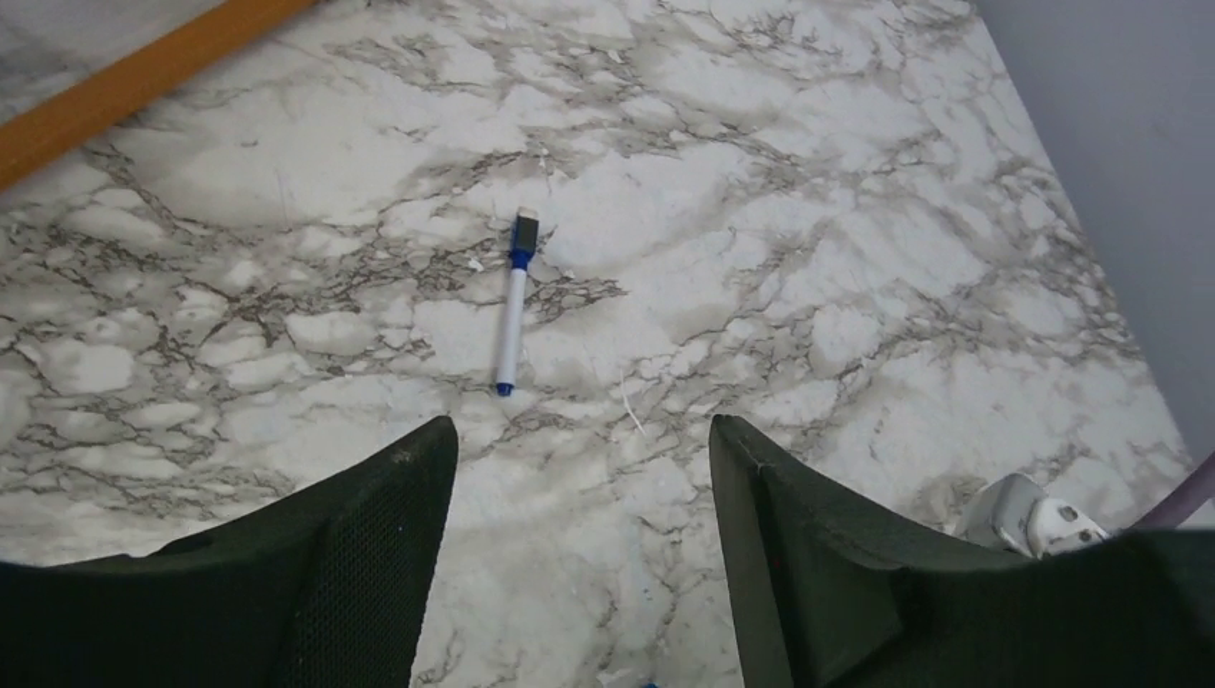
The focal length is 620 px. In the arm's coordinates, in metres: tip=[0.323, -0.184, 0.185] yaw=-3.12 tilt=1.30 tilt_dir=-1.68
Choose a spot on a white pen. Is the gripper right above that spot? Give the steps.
White pen: at (525, 235)
Where the gripper would land: (445, 518)
Error right in the image ≈ 0.026 m
Error up in the image ≈ 0.153 m
Image right, in the arm's axes = (cos(yaw), sin(yaw)) = (cos(-3.12), sin(-3.12)) = (-1.000, -0.022)
Image up, in the arm's axes = (-sin(yaw), cos(yaw)) = (0.022, -1.000)
Move = error right × image right + error up × image up = 0.026 × (-1.000, -0.022) + 0.153 × (0.022, -1.000) = (-0.023, -0.154) m
Target = tip + move = (0.323, -0.184) + (-0.023, -0.154) = (0.300, -0.338) m
Distance to move = √((-0.023)² + (-0.154)²) = 0.156 m
Lined up (within 0.02 m)? 0.156 ≥ 0.02, so no
